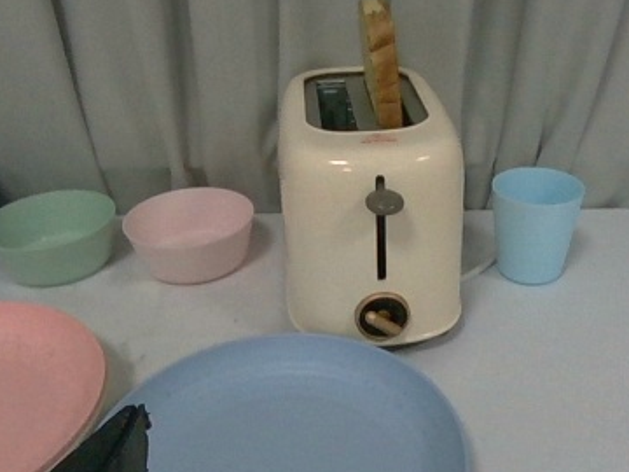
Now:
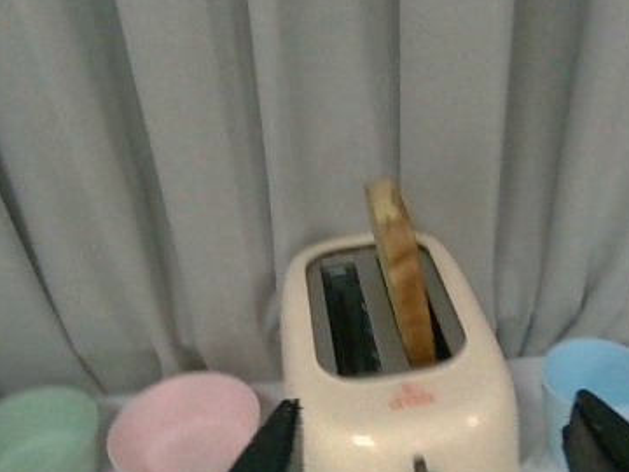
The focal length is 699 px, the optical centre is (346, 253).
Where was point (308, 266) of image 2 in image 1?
[306, 80]
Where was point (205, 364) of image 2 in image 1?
[209, 184]
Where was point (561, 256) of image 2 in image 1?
[520, 102]
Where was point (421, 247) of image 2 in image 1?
[402, 73]
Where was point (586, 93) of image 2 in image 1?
out of view
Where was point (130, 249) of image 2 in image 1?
[157, 61]
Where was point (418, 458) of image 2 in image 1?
[379, 176]
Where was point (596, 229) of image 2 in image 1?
[551, 80]
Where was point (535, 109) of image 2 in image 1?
out of view
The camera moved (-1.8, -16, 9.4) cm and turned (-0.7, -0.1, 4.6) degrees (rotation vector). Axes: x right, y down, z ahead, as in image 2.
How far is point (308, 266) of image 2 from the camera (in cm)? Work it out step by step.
Match in image 1: (306, 80)
Lens distortion: small
Without the rotation = (306, 80) rotated by (0.7, 0.1, -4.6) degrees = (293, 75)
Parallax in y = 75 − 266 = -191 px
Pixels from centre = 75 − 253 = -178 px
Depth = (focal length × move down − pixels from centre × move ahead) / parallax = (699 × (-16) − (-178) × 9.4) / (-191) = (-11184 − (-1673.2)) / (-191) = -9510.8 / (-191) = 49.8 cm
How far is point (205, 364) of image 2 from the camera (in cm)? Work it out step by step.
Match in image 1: (209, 184)
Lens distortion: small
Without the rotation = (209, 184) rotated by (0.7, 0.1, -4.6) degrees = (205, 187)
Parallax in y = 187 − 364 = -177 px
Pixels from centre = 187 − 253 = -66 px
Depth = (focal length × move down − pixels from centre × move ahead) / parallax = (699 × (-16) − (-66) × 9.4) / (-177) = (-11184 − (-620.4)) / (-177) = -10563.6 / (-177) = 59.7 cm
